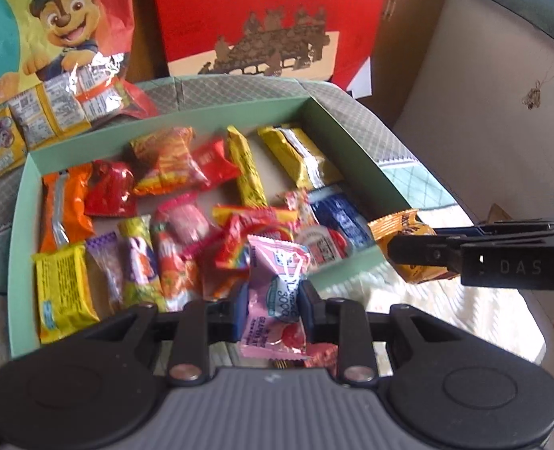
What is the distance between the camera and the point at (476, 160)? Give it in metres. 1.103 m
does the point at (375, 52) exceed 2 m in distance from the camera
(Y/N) N
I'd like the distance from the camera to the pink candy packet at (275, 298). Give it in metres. 0.140 m
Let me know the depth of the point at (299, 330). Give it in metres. 0.140 m
